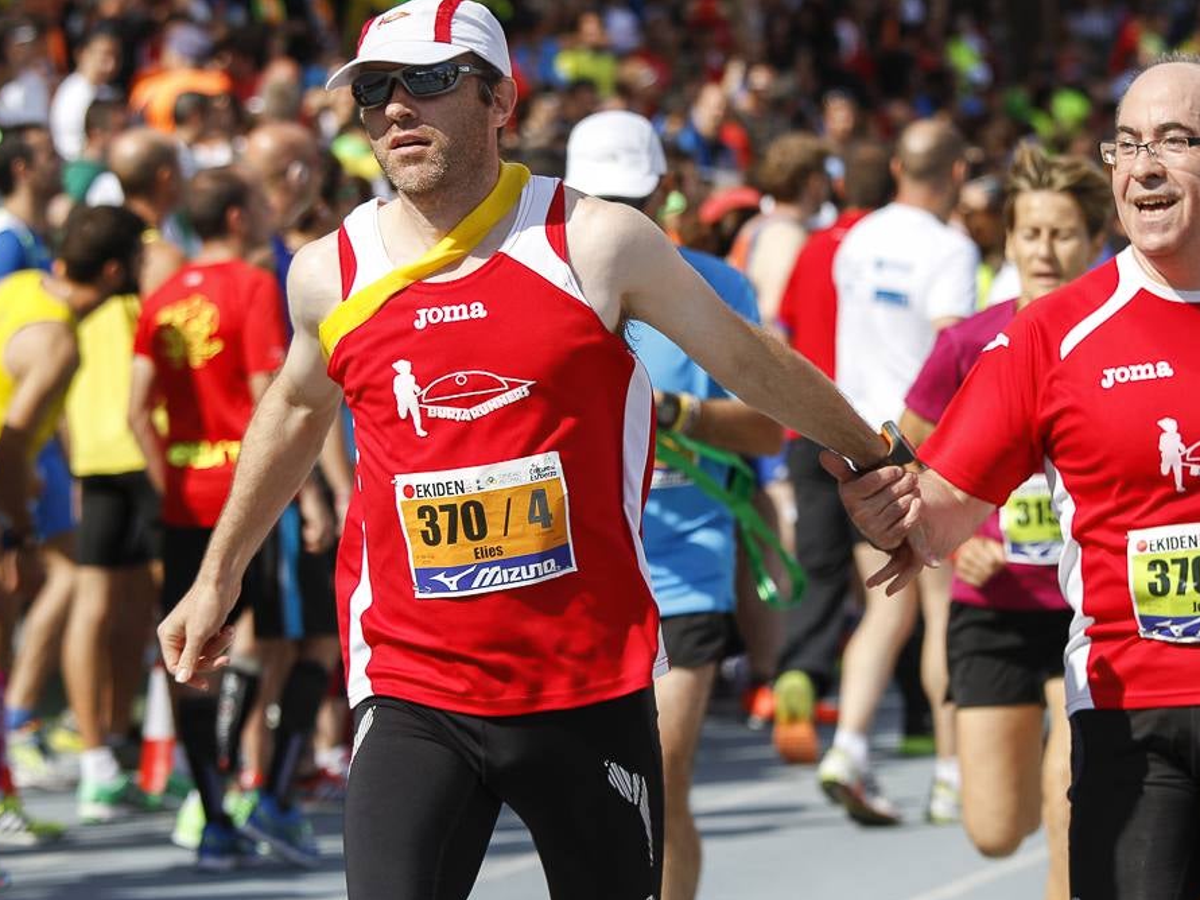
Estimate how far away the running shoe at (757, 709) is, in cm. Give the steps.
Edge pixels: (758, 686), (762, 727)
Real size parallel to the image plane ≈ 18.4 cm
Size in pixels = √((762 − 758)² + (727 − 686)²) = 41 px
Focal length ≈ 5160 px
Distance = focal length × real size ÷ size in pixels = 5160 × 18.4 ÷ 41 = 2315.7 cm
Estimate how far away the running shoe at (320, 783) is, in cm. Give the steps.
Edge pixels: (300, 785), (344, 785)
Real size parallel to the image plane ≈ 16.5 cm
Size in pixels = 344 − 300 = 44 px
Distance = focal length × real size ÷ size in pixels = 5160 × 16.5 ÷ 44 = 1935.0 cm
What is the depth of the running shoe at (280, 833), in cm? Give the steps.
Edge pixels: (242, 824), (321, 859)
Real size parallel to the image plane ≈ 28.4 cm
Size in pixels = √((321 − 242)² + (859 − 824)²) = 86 px
Distance = focal length × real size ÷ size in pixels = 5160 × 28.4 ÷ 86 = 1704.0 cm
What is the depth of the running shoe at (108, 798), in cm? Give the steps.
Edge pixels: (76, 809), (147, 798)
Real size parallel to the image plane ≈ 25.7 cm
Size in pixels = √((147 − 76)² + (809 − 798)²) = 72 px
Distance = focal length × real size ÷ size in pixels = 5160 × 25.7 ÷ 72 = 1841.8 cm
